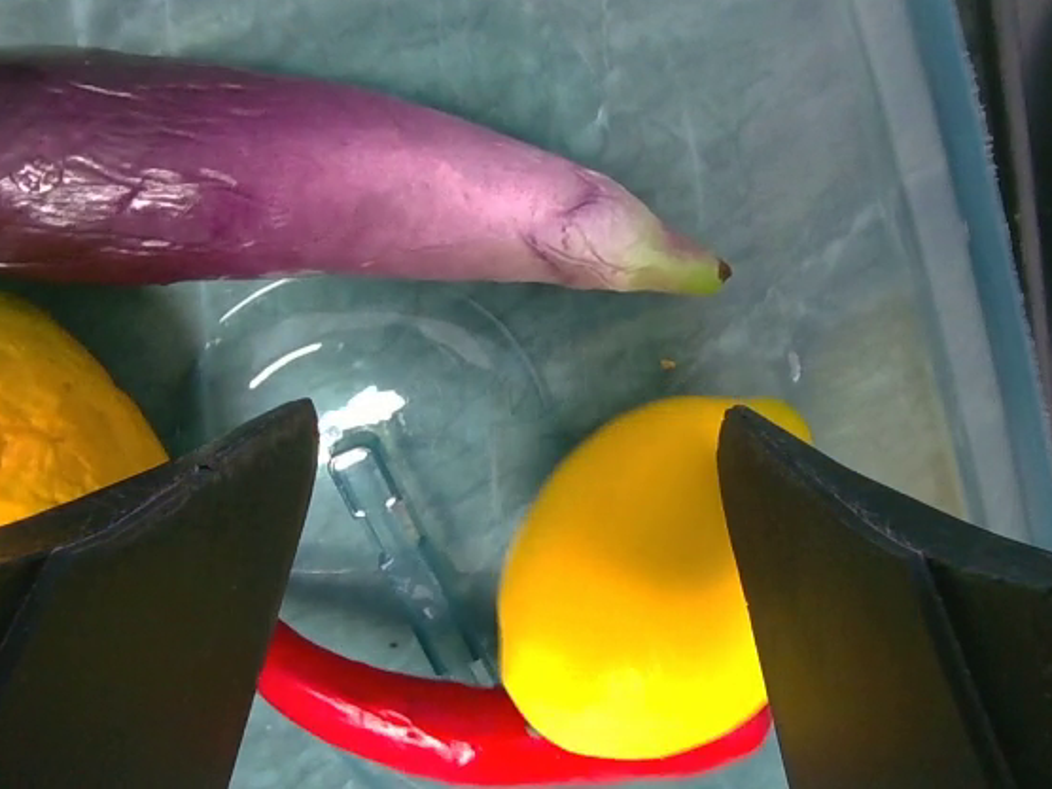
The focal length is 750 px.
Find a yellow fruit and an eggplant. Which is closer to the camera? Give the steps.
Yellow fruit: at (627, 648), depth ≈ 14.9 cm
Eggplant: at (80, 165), depth ≈ 12.9 cm
Compare the depths: 12.9 < 14.9
Closer to the camera: eggplant
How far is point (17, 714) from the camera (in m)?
0.067
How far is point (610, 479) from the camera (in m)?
0.158
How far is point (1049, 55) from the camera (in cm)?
18.4
